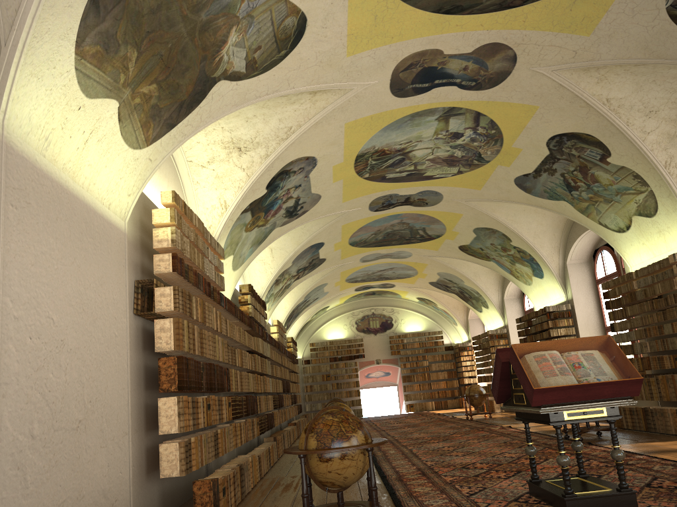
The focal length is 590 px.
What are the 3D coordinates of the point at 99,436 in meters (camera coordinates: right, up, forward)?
(-2.69, -1.93, 6.60)

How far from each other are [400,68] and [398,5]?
195 cm

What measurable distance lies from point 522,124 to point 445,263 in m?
14.0

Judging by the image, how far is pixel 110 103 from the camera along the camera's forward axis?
6.77 meters

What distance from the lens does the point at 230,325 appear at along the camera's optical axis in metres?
12.6

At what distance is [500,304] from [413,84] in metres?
18.7

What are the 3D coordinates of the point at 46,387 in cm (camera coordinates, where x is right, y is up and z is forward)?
(-274, -115, 550)

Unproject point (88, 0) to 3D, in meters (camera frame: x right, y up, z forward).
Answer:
(-2.40, 2.53, 5.61)

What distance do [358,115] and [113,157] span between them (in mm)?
6306

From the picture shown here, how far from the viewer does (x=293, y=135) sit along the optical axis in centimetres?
1194

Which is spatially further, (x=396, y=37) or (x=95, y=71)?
(x=396, y=37)

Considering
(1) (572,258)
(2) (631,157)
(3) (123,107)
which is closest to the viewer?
(3) (123,107)

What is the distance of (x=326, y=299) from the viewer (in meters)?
34.5

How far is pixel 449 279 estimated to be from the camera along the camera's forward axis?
29.7 m

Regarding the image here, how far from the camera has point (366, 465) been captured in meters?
6.90

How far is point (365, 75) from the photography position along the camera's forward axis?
1090 centimetres

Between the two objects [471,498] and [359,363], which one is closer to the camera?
[471,498]

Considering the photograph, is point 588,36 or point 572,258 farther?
point 572,258

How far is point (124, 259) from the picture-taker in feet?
26.1

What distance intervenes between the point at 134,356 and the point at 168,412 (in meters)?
0.94

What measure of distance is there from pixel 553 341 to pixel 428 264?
21.0 meters

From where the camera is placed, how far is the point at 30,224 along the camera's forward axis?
5.47 metres

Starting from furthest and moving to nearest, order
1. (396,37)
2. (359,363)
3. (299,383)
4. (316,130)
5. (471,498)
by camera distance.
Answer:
1. (359,363)
2. (299,383)
3. (316,130)
4. (396,37)
5. (471,498)
